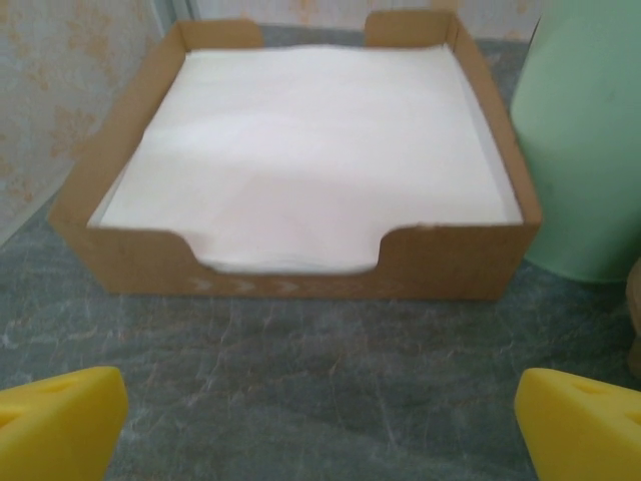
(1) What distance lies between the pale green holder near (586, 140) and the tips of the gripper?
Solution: 0.145 m.
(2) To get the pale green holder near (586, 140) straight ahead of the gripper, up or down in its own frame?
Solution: Up.
